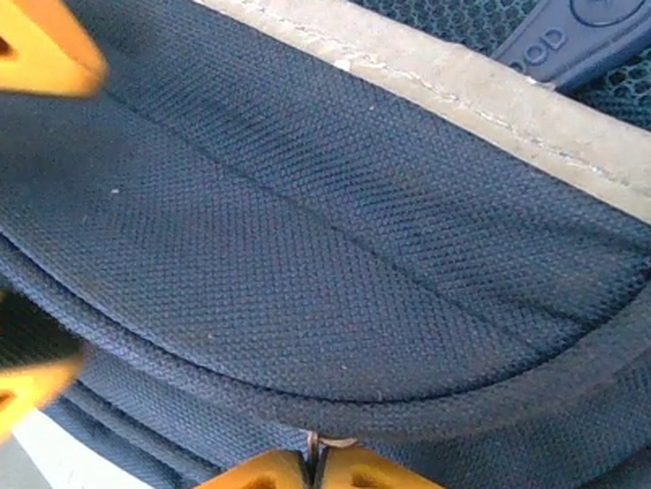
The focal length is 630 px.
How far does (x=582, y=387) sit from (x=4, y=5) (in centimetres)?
8.8

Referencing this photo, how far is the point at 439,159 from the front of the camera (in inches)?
4.02

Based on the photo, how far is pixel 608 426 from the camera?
0.10m

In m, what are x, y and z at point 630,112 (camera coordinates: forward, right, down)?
(0.099, 0.048, -0.021)

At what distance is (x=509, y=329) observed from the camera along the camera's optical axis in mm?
92

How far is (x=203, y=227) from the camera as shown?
10.9 cm

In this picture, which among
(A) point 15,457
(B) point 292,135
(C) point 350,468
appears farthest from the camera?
(A) point 15,457

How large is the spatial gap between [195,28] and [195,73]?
0.035 ft

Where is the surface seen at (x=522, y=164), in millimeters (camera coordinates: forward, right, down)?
(98, 30, -12)

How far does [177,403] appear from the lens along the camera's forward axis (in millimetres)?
123

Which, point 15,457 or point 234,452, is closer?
point 234,452

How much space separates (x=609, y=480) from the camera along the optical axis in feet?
0.34

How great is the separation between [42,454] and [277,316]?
0.32m

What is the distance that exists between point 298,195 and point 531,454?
5.9cm

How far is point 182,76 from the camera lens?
12.3cm

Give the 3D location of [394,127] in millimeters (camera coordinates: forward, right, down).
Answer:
(106, 11, -20)

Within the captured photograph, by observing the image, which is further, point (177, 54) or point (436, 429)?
point (177, 54)

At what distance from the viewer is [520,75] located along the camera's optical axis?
0.332 feet

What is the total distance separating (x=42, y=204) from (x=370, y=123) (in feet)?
0.20

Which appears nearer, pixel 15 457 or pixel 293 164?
pixel 293 164

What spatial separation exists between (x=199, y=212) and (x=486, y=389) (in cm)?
5.6

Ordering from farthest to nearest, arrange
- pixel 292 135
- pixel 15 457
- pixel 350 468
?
pixel 15 457
pixel 292 135
pixel 350 468

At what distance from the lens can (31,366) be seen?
100mm
